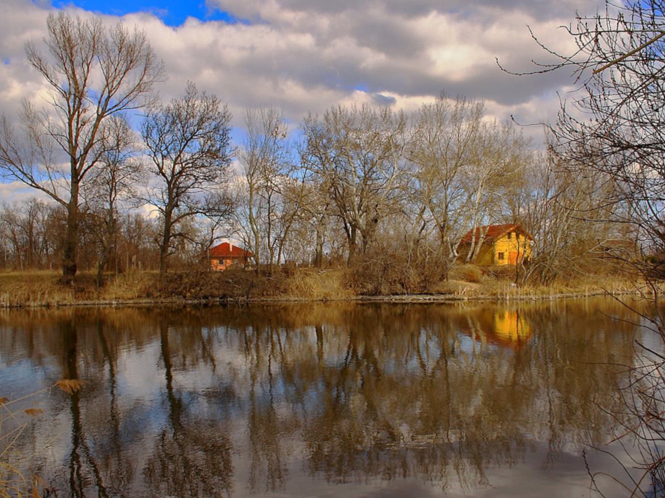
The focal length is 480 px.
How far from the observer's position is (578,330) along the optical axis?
14764 millimetres

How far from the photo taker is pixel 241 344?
14206mm

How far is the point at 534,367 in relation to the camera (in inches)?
400

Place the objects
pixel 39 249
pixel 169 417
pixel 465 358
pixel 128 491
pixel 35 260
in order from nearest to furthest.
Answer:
pixel 128 491 < pixel 169 417 < pixel 465 358 < pixel 35 260 < pixel 39 249

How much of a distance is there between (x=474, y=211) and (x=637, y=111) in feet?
89.3

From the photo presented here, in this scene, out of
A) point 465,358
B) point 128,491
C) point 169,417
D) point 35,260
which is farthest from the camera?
point 35,260

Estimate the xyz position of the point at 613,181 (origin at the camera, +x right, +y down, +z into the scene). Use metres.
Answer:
(2.95, -0.71, 4.99)

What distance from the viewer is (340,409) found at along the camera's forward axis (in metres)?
7.74

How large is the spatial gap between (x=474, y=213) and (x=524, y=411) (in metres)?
24.7

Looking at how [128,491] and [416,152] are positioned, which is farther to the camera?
[416,152]

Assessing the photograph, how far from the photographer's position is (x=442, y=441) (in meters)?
6.32

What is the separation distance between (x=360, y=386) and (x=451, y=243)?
77.1 feet

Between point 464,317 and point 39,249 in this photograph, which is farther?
point 39,249

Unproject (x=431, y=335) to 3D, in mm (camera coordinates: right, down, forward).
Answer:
(3061, 2666, 14843)

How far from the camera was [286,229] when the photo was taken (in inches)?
1190

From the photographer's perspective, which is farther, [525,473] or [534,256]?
[534,256]

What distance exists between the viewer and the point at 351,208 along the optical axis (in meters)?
32.8

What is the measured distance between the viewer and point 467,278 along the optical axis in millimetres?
31073

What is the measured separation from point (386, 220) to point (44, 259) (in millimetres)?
32246

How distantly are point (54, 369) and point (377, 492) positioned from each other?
935 centimetres

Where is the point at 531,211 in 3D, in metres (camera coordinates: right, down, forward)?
(12.01, -2.28, 28.78)

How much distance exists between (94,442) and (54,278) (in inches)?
983

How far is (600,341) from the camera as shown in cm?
1271
